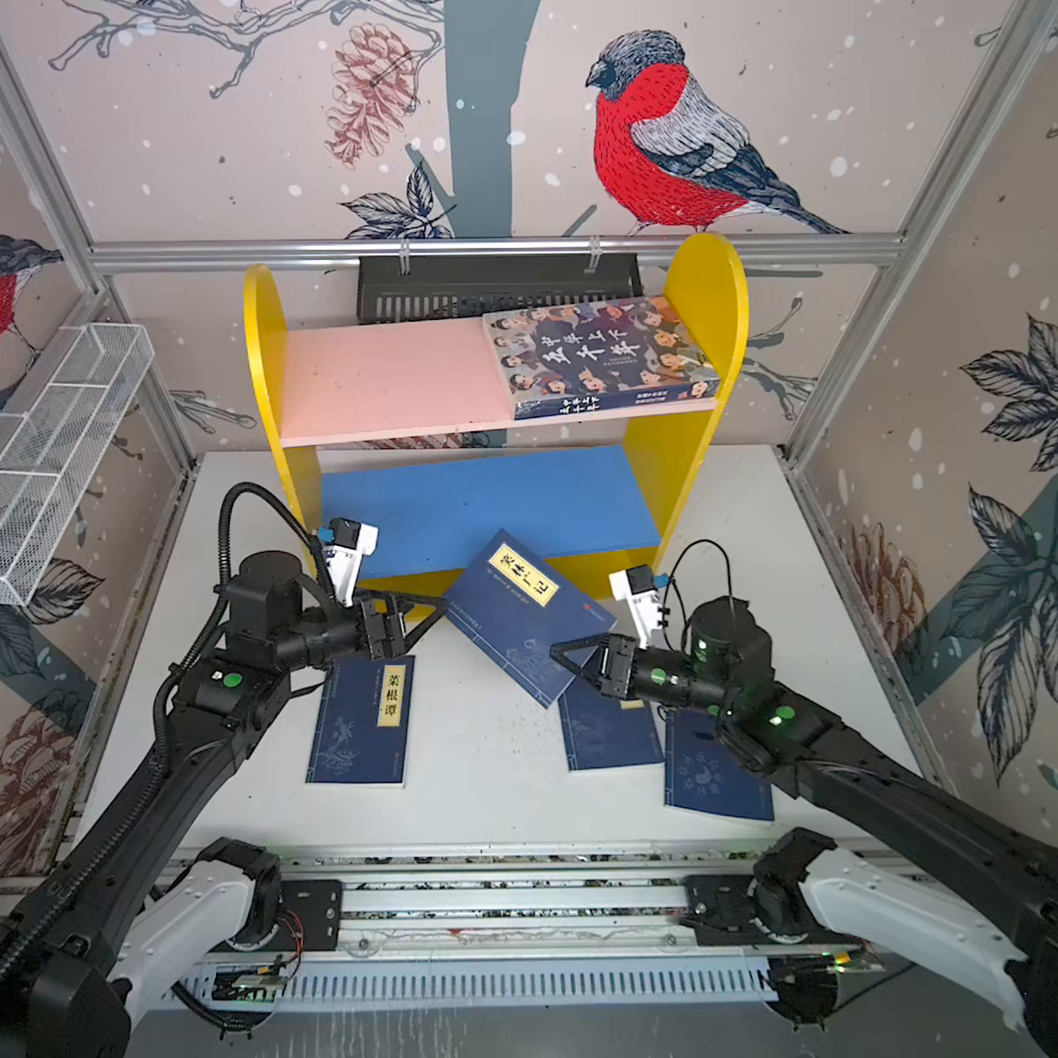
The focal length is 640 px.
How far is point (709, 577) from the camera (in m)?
1.07
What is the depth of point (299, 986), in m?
0.71
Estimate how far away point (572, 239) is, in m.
0.95
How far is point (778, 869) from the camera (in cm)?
65.5
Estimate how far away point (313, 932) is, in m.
0.73
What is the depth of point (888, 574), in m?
1.01
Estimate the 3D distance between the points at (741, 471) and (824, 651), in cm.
37.7
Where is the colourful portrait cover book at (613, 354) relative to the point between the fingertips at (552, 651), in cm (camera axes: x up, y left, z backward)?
34.2, -6.8, 1.0
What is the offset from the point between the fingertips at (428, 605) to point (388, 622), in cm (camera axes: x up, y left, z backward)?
-0.4, 3.6, 9.3
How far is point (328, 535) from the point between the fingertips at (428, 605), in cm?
14.4
